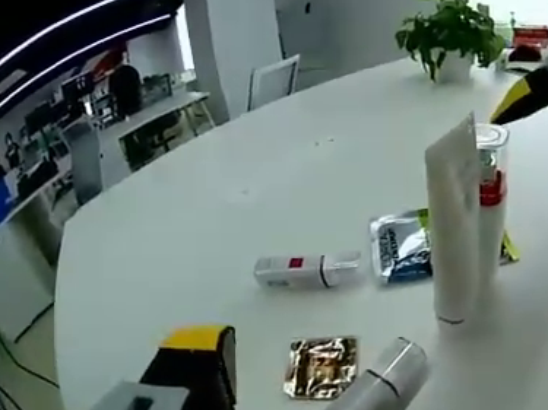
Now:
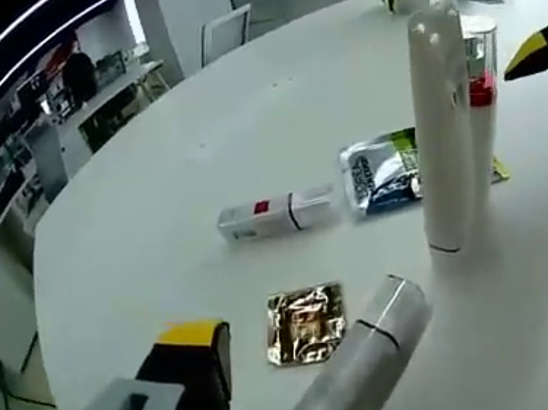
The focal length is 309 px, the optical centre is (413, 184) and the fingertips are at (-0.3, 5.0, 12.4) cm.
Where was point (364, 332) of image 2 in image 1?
[371, 379]
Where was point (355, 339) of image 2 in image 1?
[362, 384]
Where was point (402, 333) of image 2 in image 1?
[403, 385]
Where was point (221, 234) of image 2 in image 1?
[256, 280]
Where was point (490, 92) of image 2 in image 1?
[500, 194]
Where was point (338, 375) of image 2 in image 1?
out of view
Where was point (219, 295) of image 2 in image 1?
[247, 331]
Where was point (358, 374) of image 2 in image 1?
out of view
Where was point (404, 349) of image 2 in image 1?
[402, 398]
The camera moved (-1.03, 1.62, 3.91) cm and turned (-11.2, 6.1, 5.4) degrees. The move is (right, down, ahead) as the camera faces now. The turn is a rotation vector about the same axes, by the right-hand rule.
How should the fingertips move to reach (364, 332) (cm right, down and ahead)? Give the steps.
In image 1: (371, 379)
Lens distortion: too large to triangulate
Depth ≈ 17.2 cm
Right of the camera ≈ -3.0 cm
Down from the camera ≈ 9.1 cm
Offset = (right, down, depth) - fingertips = (-3.0, 9.1, 17.2) - (-0.3, 5.0, 12.4) = (-2.7, 4.1, 4.8) cm
Between the fingers? no
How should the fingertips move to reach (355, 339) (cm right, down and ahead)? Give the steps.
In image 1: (362, 384)
Lens distortion: too large to triangulate
Depth ≈ 16.9 cm
Right of the camera ≈ -3.5 cm
Down from the camera ≈ 9.5 cm
Offset = (right, down, depth) - fingertips = (-3.5, 9.5, 16.9) - (-0.3, 5.0, 12.4) = (-3.2, 4.5, 4.5) cm
Between the fingers? no
